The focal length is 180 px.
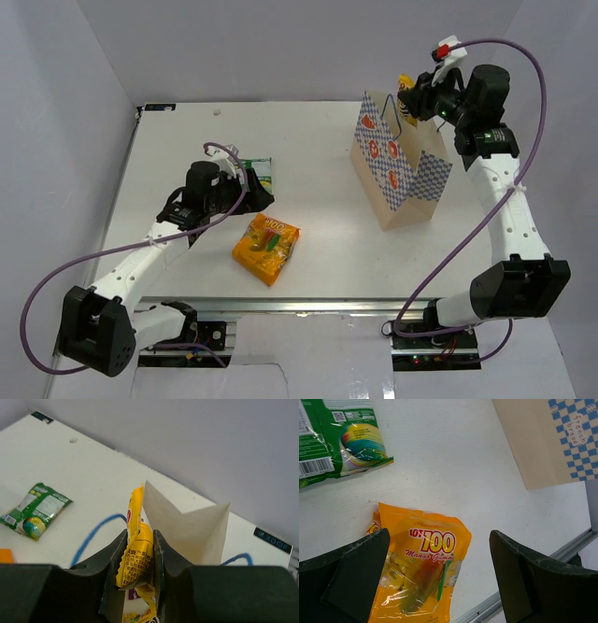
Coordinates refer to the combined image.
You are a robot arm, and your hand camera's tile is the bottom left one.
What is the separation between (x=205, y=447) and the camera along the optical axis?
18.79 inches

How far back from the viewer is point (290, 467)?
39.4cm

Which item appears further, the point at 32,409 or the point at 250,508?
the point at 32,409

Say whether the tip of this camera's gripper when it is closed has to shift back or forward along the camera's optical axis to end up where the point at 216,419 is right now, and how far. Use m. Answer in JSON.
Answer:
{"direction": "forward", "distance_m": 0.259}

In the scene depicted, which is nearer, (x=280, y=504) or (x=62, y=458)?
(x=280, y=504)

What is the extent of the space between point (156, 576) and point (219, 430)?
1.404ft

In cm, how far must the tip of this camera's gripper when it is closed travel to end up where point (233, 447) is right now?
39.3

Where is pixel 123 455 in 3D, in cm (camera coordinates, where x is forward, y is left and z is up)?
(67.9, 9.7, 21.6)

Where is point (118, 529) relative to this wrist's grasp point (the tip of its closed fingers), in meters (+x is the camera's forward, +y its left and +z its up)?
(0.385, 0.086, -0.029)

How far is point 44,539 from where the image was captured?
51.0cm

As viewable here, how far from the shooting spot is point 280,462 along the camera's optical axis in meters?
0.40

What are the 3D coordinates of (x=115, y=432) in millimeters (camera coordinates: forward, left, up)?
(634, 120, 282)

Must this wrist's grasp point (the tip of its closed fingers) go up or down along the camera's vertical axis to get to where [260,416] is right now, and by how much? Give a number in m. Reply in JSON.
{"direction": "up", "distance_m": 0.209}

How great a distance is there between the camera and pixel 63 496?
56.6cm

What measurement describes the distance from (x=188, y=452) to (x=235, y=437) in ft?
0.45

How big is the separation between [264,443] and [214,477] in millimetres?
163

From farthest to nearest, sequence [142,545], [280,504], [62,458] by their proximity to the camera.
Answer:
[62,458]
[280,504]
[142,545]

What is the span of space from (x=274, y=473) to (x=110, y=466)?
0.49 metres

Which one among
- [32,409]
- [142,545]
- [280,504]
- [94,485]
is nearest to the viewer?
[142,545]

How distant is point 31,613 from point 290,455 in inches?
19.20

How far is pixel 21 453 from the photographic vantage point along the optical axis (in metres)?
0.66

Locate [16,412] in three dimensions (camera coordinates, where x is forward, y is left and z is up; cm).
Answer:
(76.9, 56.7, 42.9)

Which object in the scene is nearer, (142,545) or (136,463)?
(142,545)

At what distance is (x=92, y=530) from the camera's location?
53.0 cm

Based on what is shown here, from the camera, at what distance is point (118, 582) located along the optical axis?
0.304ft

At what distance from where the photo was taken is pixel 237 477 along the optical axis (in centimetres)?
49.0

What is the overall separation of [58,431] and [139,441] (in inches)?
14.63
